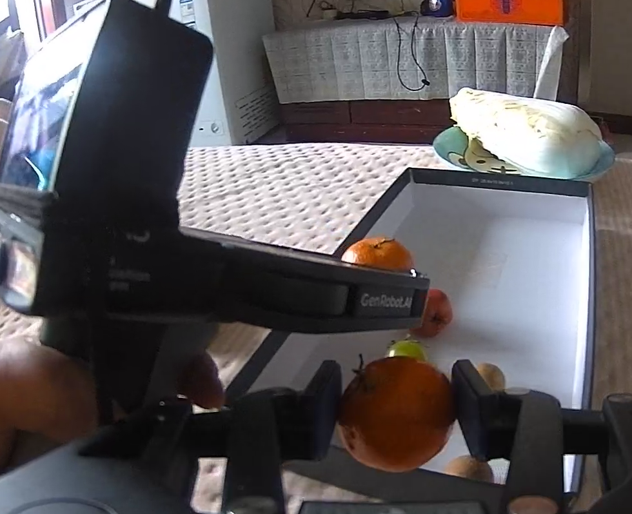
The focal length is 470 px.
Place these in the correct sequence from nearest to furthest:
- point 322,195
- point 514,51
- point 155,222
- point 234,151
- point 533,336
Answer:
point 155,222 → point 533,336 → point 322,195 → point 234,151 → point 514,51

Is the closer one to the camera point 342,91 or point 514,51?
point 514,51

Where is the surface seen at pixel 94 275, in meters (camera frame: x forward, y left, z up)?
(0.102, 0.051, -0.004)

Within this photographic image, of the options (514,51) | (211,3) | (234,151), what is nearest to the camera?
(234,151)

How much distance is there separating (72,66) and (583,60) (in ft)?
7.21

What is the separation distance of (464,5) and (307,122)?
85.1 centimetres

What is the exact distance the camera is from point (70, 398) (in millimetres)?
115

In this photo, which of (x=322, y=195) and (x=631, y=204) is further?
(x=322, y=195)

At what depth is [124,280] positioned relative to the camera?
107 millimetres

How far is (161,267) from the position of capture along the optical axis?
0.370 feet

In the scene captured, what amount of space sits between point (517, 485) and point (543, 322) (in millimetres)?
263

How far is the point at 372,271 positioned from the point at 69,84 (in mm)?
99

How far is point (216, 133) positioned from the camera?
2.02 metres

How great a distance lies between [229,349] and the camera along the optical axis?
33.1cm

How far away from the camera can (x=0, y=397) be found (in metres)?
0.11

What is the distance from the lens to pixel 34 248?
9.4 centimetres

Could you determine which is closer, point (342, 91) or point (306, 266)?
point (306, 266)

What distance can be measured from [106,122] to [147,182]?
0.02 meters

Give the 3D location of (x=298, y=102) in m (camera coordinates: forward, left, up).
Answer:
(2.042, 0.091, 0.679)

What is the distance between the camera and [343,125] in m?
2.00

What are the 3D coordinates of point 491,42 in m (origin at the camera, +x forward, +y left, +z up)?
(1.537, -0.617, 0.789)

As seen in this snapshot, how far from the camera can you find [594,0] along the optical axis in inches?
61.89
